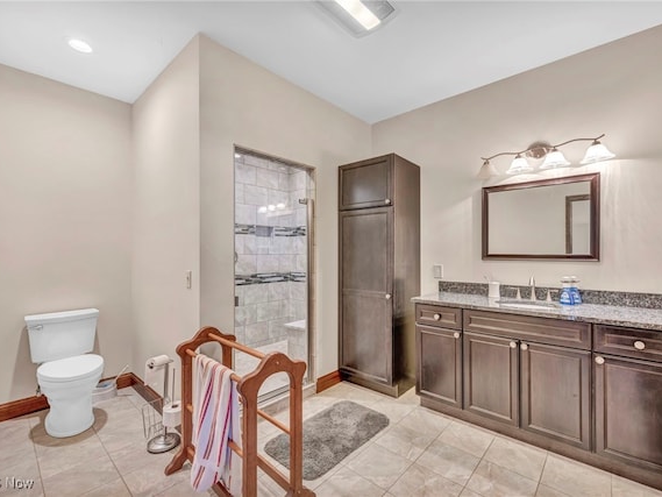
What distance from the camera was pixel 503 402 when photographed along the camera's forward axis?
83.6 inches

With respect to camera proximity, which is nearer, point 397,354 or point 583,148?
point 583,148

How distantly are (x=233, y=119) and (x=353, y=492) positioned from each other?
2459 mm

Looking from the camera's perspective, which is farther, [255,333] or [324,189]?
[255,333]

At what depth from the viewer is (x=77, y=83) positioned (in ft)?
9.02

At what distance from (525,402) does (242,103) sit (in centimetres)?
287

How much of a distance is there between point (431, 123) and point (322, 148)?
1103 millimetres

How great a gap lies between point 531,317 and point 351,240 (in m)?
1.57

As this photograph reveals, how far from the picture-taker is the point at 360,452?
2014mm

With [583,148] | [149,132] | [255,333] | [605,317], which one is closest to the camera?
[605,317]

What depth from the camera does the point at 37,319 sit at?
2.48 meters

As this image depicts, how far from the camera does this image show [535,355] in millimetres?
1995

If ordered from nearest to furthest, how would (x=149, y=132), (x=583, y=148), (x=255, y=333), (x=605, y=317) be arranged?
1. (x=605, y=317)
2. (x=583, y=148)
3. (x=149, y=132)
4. (x=255, y=333)

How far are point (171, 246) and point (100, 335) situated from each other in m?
1.31

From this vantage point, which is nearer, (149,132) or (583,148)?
(583,148)

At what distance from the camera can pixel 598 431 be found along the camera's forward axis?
5.80ft

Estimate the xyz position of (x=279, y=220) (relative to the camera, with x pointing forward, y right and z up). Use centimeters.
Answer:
(354, -56, 31)

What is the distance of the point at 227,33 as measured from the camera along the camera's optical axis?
212cm

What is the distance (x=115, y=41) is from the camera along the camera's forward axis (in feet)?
7.23

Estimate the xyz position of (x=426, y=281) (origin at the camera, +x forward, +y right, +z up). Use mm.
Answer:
(3077, 948, -322)

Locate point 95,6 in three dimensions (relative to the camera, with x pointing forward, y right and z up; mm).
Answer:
(1899, -1377, 1423)

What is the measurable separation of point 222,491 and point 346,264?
6.28 ft

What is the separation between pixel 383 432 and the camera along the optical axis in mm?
2234
